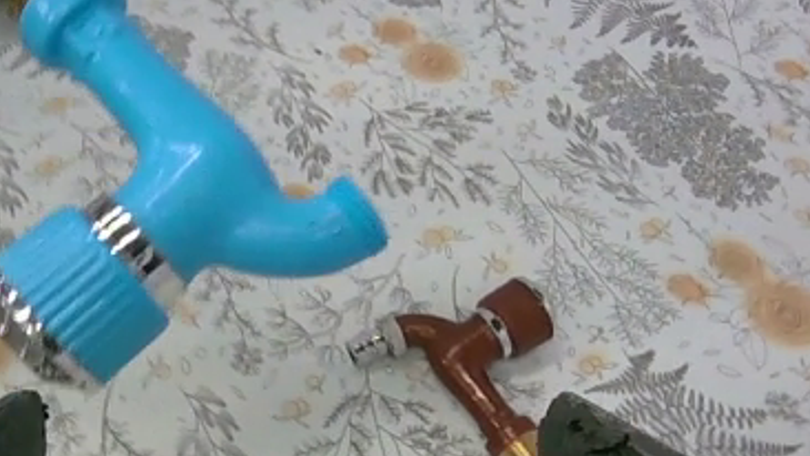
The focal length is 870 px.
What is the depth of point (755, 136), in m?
0.563
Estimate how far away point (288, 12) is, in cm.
63.6
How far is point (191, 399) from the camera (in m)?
0.459
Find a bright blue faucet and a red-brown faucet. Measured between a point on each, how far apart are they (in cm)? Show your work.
Bright blue faucet: at (80, 293), depth ≈ 18.4 cm
Red-brown faucet: at (510, 322), depth ≈ 44.8 cm
Offset across the image ≈ 15.5 cm
Depth offset = 44.8 − 18.4 = 26.4 cm
Distance = √(offset across the image² + depth offset²) = √(15.5² + 26.4²) = 30.6 cm
